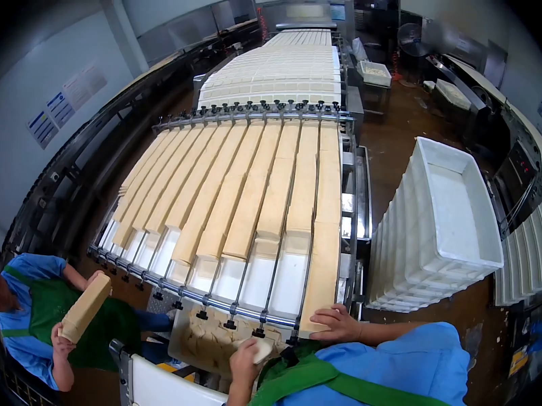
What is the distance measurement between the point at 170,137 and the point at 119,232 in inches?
24.80

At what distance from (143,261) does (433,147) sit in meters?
1.42

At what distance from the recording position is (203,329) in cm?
96.6

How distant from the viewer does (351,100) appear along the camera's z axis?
1.34 metres

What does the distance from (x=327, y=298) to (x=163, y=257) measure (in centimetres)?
60.6

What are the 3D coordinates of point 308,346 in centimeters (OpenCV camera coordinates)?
(10.8, 39.7, 46.9)

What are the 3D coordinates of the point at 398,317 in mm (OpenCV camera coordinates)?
(1119, 974, 1347)

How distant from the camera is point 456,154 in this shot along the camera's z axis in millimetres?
786

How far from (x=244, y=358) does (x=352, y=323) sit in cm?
26.6

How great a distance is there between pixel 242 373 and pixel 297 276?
0.32 m

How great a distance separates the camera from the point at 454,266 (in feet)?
1.67

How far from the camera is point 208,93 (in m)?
1.51

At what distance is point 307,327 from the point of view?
1.336 feet

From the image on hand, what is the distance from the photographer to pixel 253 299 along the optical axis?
1.861 feet

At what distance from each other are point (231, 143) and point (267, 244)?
52.8 centimetres

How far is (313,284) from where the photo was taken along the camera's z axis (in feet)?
1.68

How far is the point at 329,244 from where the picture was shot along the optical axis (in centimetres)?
57.9

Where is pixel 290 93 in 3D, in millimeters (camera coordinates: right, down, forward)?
(140, -766, 1313)
